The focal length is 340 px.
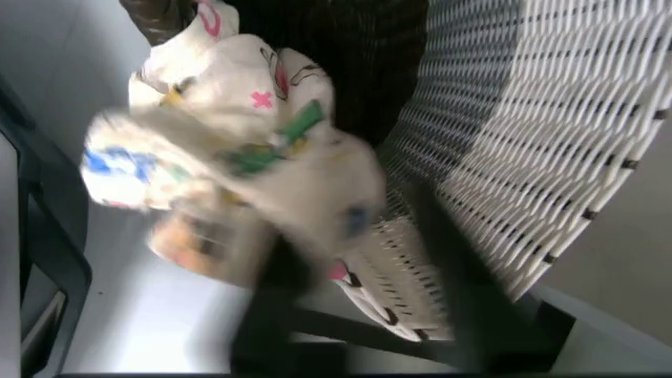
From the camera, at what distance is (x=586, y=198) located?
22.7 centimetres

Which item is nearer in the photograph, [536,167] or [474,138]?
[536,167]

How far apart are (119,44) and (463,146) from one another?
0.491 meters

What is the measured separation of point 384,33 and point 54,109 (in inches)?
19.19

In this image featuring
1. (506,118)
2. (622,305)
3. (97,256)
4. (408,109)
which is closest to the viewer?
(506,118)

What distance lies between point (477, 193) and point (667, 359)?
22.47 inches

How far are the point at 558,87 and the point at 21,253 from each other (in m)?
0.505

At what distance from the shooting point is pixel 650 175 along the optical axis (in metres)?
0.640

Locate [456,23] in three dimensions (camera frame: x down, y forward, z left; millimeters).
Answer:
(-192, 387, -141)

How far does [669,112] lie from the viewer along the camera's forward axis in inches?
8.24

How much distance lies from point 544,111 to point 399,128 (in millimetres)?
190

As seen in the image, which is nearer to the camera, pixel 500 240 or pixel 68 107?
pixel 500 240

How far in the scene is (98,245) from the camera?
1.744 feet

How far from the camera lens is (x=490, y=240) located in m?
0.266

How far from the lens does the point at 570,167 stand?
24.5cm

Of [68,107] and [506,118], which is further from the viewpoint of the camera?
[68,107]

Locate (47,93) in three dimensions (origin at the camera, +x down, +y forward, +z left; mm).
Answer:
(-135, 468, 401)

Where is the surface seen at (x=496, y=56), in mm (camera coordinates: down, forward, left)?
(-134, 336, -163)

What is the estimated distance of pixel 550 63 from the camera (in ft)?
0.932

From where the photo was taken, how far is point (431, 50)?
42.9 cm

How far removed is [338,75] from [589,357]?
33.80 inches

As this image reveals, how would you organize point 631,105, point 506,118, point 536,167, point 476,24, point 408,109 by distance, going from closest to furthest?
point 631,105 → point 536,167 → point 506,118 → point 476,24 → point 408,109

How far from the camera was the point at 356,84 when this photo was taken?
1.790ft
